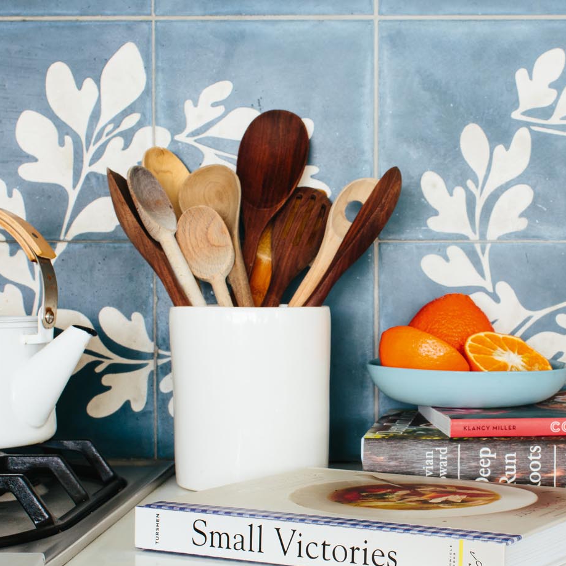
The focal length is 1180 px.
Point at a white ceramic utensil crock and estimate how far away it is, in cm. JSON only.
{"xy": [249, 391], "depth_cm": 90.3}
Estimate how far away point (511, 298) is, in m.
1.054
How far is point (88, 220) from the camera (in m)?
1.053
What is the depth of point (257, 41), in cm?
104.8
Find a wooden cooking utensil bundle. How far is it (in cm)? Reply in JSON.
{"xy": [254, 210], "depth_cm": 102.0}
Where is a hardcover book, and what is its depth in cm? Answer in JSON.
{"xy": [388, 527], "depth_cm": 72.6}
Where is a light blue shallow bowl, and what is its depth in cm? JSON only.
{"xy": [469, 386], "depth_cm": 92.4}
